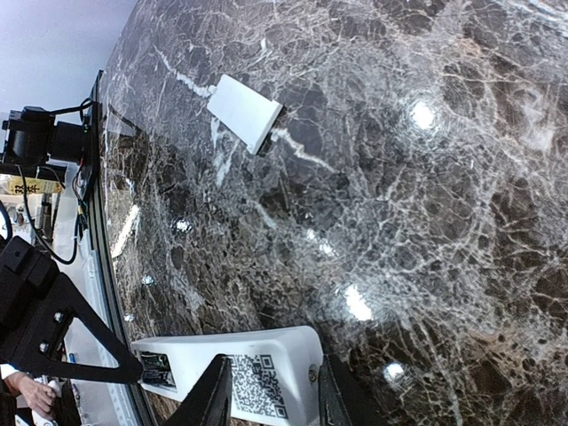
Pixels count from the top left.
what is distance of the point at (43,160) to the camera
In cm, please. 36.3 cm
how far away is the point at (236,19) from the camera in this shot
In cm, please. 16.9 cm
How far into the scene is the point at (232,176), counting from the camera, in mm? 152 mm
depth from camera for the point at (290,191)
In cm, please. 12.5 cm
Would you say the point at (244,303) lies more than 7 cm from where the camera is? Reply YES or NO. YES
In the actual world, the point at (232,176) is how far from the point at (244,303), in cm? 6.3 cm
